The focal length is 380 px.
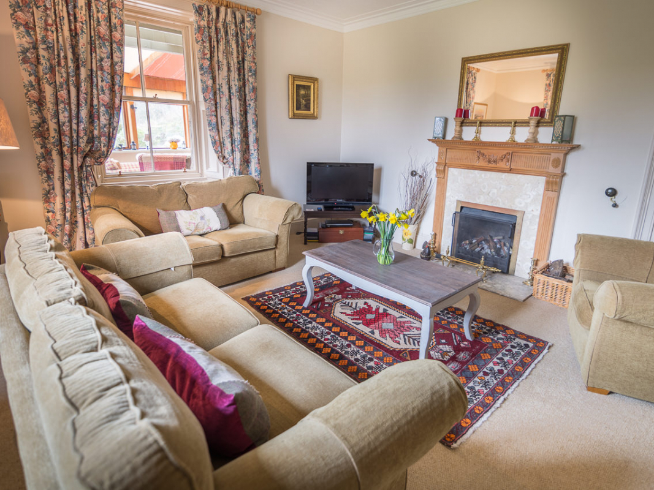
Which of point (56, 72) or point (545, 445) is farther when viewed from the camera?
point (56, 72)

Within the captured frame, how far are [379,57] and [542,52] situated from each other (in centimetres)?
198

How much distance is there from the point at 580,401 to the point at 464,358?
2.05 feet

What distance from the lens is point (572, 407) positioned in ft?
6.37

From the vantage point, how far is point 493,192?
3.85 metres

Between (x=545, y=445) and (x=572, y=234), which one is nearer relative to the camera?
(x=545, y=445)

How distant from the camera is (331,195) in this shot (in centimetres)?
475

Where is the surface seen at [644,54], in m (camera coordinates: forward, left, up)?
(2.79, -2.40, 1.44)

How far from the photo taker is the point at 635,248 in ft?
7.94

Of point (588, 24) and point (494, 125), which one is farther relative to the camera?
point (494, 125)

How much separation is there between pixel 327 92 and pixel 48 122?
10.3ft

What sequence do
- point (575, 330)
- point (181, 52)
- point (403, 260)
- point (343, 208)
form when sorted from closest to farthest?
point (575, 330), point (403, 260), point (181, 52), point (343, 208)

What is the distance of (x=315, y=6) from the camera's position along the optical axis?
4.34 m

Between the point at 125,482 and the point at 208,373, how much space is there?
460 millimetres

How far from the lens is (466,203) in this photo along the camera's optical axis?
13.4 ft

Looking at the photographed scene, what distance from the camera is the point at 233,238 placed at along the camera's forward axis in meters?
3.37

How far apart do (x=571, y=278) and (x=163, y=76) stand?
4.33 m

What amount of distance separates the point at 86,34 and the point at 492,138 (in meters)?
3.71

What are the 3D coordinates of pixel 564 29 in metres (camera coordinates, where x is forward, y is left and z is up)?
(3.14, -2.00, 1.82)

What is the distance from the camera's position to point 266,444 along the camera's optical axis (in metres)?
0.84

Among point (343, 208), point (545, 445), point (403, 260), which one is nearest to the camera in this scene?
point (545, 445)

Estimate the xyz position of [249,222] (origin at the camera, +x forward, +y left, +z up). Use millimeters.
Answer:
(3911, 790, 228)

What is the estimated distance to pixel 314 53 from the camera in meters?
4.81
